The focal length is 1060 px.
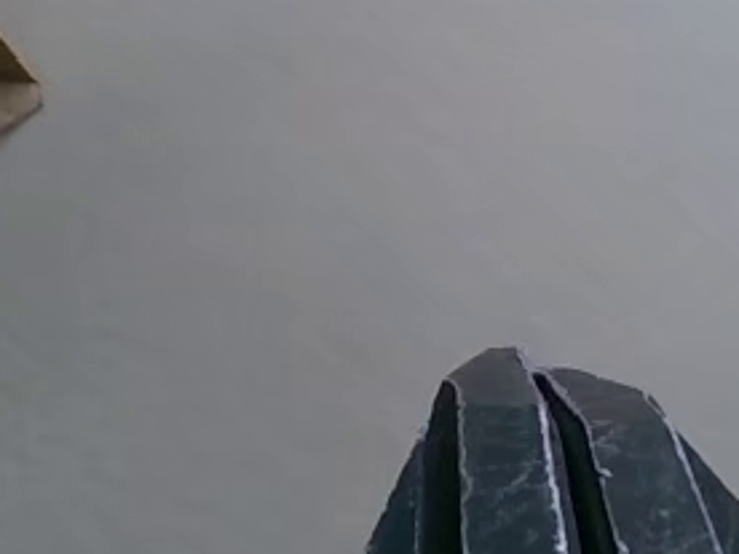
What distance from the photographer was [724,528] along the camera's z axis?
6.7cm

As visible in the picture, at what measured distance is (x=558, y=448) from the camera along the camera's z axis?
7.4 cm

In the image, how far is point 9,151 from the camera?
0.681 feet

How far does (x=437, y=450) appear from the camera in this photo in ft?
0.243
